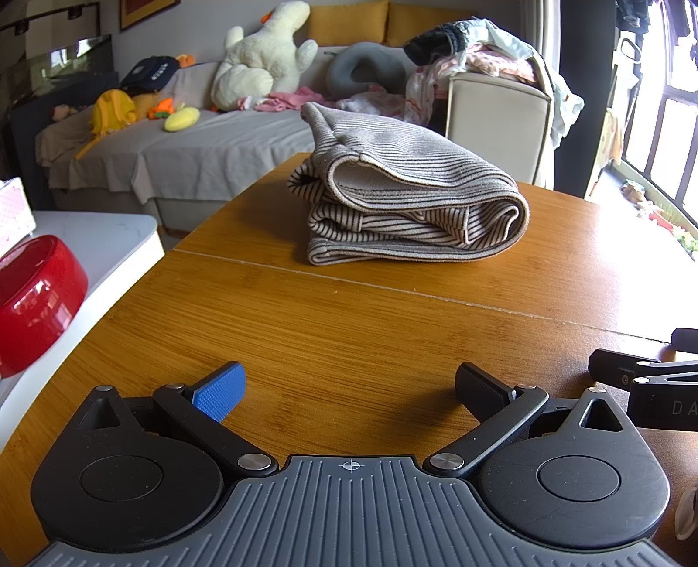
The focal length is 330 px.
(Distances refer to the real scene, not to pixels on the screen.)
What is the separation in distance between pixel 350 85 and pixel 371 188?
1142 mm

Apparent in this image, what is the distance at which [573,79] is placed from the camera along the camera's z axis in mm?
772

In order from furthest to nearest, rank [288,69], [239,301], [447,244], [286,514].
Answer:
[288,69] → [447,244] → [239,301] → [286,514]

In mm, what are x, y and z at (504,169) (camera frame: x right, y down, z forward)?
(365, -276, 669)

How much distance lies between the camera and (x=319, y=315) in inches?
7.39

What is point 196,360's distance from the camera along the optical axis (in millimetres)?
160

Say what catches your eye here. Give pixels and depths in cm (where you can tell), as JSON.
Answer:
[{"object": "red bowl", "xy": [35, 301]}, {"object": "folded striped beige garment", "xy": [406, 205], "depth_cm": 20.0}, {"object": "sofa", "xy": [210, 148], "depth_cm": 88.6}, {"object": "white side table", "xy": [109, 244], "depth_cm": 47.0}, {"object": "wooden table", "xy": [306, 332], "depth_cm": 17.8}]

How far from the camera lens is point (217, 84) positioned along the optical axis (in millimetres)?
1228

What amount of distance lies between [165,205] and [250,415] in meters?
1.23

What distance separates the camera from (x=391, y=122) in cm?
26.5

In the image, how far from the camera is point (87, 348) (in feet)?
0.52

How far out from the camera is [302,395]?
0.482 feet

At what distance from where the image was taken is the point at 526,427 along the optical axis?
0.247ft

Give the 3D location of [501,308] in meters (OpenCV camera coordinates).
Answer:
(0.097, 0.013, 0.192)

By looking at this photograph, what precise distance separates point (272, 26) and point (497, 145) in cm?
113.1

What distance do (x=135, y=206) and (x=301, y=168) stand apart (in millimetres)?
1305

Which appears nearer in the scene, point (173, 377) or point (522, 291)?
point (173, 377)

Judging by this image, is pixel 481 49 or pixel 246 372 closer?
pixel 246 372
